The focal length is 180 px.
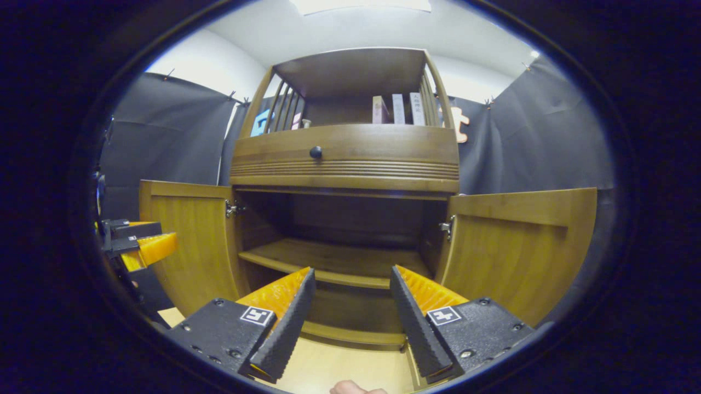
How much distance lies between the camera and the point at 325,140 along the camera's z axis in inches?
13.31

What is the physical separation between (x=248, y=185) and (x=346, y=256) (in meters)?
0.352

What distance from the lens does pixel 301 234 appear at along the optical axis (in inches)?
26.36

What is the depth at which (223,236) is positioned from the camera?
36.6cm

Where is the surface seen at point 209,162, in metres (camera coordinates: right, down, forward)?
(-0.916, -0.282, 0.828)

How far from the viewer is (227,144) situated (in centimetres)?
92.3

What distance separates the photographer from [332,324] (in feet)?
1.523

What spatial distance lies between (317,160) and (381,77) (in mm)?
547

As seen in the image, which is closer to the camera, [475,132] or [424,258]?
[424,258]

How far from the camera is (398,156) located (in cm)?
30.7

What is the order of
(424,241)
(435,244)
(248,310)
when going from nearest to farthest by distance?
(248,310) → (435,244) → (424,241)

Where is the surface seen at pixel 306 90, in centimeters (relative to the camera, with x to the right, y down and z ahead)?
(-21.1, -59.1, 64.4)

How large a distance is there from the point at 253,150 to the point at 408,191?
379 mm

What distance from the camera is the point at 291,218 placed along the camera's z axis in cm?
67.9

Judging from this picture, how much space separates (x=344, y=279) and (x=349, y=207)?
329 mm

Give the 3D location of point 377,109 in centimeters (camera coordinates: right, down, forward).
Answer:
(9.7, -38.9, 56.5)

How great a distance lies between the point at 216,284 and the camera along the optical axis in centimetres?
31.3

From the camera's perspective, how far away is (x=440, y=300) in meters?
0.079

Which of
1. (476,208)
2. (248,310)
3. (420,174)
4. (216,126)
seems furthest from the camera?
(216,126)

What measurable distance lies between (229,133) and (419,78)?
1.211 meters

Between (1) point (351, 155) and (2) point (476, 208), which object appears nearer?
(2) point (476, 208)

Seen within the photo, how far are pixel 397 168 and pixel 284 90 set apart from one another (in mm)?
728

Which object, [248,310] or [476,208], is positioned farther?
[476,208]
